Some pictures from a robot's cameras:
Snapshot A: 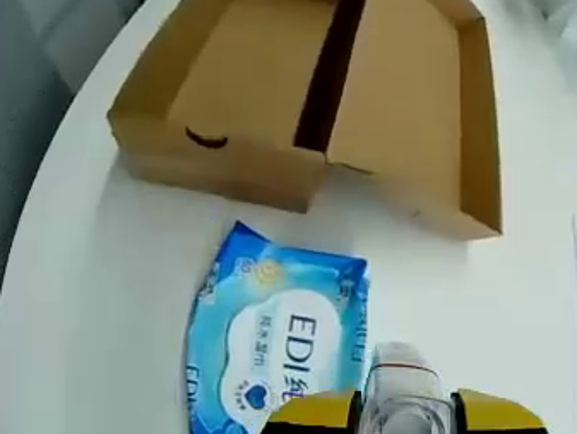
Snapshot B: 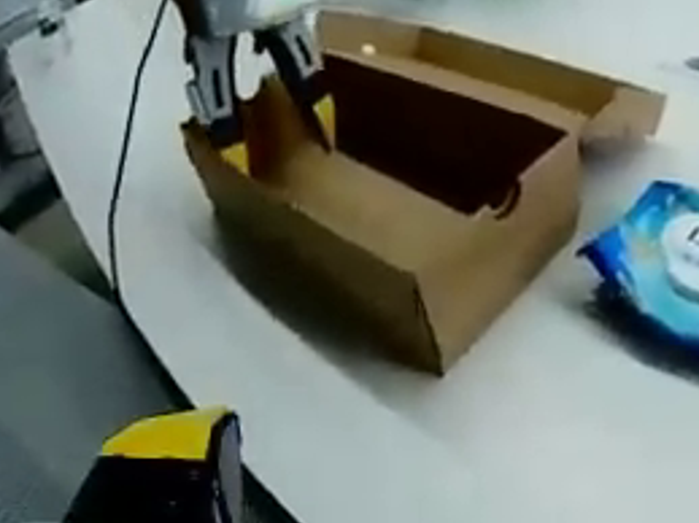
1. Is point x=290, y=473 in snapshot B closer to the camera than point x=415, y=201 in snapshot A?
No.
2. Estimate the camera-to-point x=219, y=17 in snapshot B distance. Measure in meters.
0.340 m.
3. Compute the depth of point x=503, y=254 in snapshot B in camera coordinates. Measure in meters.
0.329 m.
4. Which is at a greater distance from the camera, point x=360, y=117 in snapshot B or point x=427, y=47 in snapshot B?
Point x=427, y=47 in snapshot B.
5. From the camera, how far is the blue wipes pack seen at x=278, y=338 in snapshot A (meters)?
0.226 m.
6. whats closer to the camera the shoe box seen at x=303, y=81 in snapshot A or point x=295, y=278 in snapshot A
Point x=295, y=278 in snapshot A.
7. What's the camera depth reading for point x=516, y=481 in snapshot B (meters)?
0.280 m.
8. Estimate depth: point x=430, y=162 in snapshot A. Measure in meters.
0.290 m.
